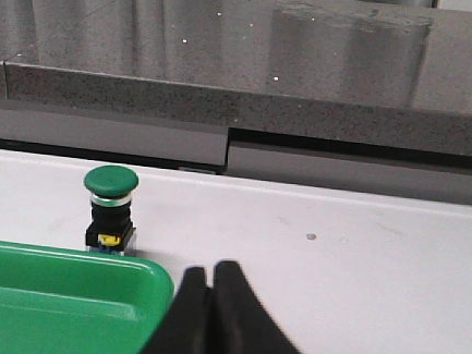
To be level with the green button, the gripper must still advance 0.250 meters.
